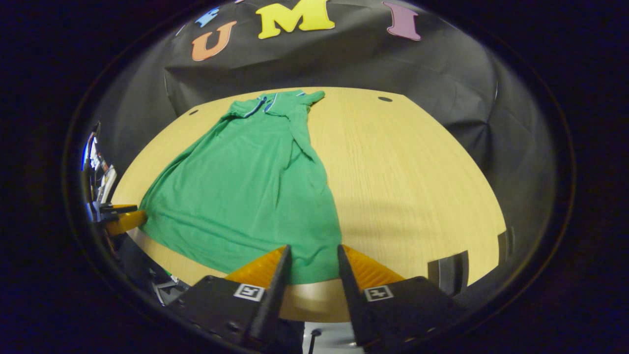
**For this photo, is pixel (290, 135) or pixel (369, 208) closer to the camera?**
Pixel (369, 208)

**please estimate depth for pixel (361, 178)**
21.9 cm

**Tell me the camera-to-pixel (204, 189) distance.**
20.6 cm

